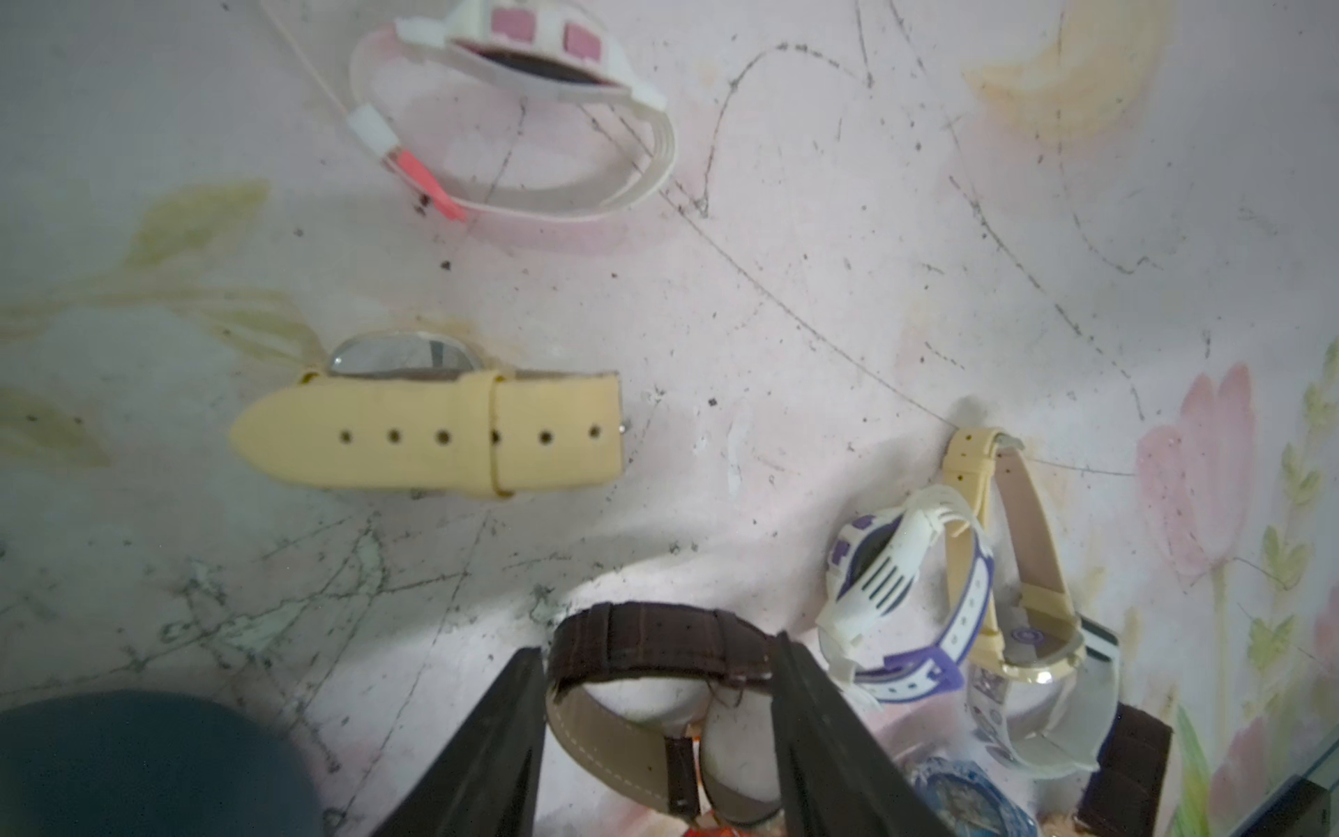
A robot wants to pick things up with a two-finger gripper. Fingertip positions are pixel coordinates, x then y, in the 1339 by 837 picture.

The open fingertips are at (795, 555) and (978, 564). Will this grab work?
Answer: No

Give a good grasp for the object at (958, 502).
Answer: [[834, 509], [932, 633]]

